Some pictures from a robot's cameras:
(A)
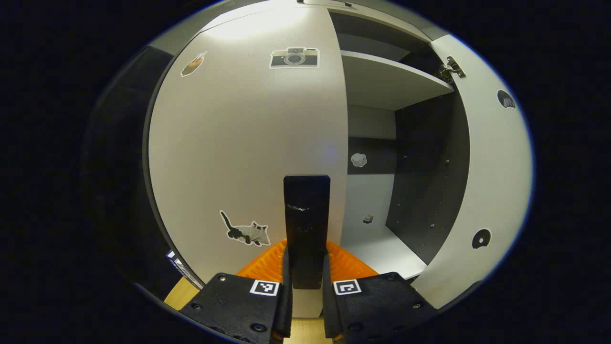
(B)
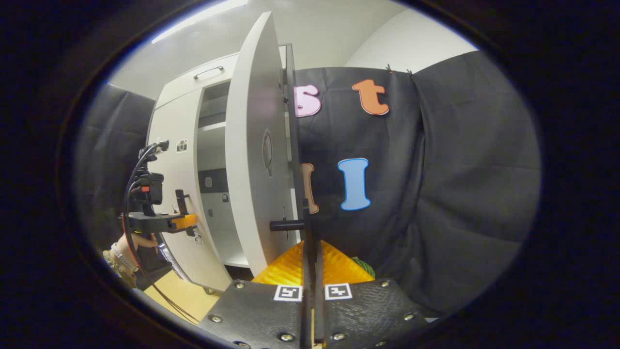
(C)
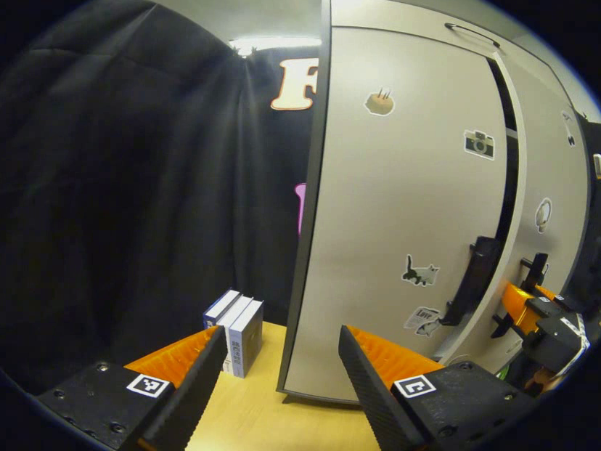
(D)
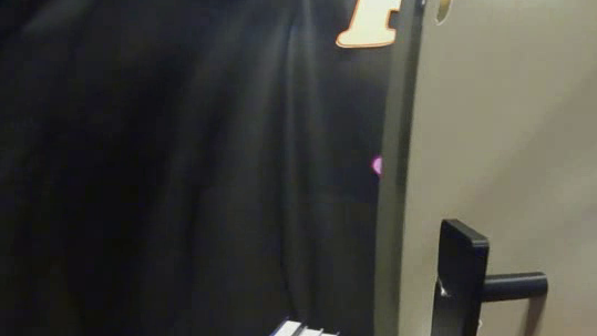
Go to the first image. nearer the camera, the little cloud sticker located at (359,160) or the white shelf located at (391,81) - the white shelf
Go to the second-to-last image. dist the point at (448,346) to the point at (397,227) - 10 inches
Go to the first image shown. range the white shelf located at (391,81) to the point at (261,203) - 13 inches
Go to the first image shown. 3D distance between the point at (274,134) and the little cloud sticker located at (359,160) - 14 inches
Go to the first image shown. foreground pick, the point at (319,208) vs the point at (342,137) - the point at (319,208)
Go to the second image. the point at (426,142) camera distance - 22 inches
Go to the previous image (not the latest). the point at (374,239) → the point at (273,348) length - 26 inches
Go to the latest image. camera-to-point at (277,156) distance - 35 inches
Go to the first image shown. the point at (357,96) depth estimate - 13 inches
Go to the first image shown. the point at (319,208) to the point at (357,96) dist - 14 inches
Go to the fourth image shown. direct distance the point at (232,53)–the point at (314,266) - 26 inches
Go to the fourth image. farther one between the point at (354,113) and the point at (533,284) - the point at (354,113)
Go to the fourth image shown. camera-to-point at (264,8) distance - 37 inches
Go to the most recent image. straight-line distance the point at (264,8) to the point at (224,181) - 22 inches
